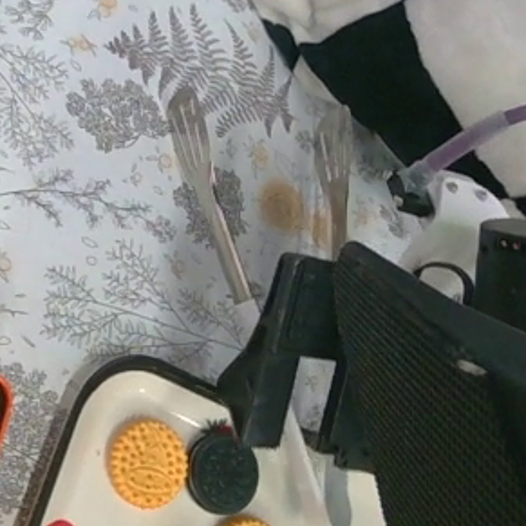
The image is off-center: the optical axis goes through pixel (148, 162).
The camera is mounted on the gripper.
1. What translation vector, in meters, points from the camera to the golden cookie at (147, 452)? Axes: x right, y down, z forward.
-0.001, 0.166, 0.443
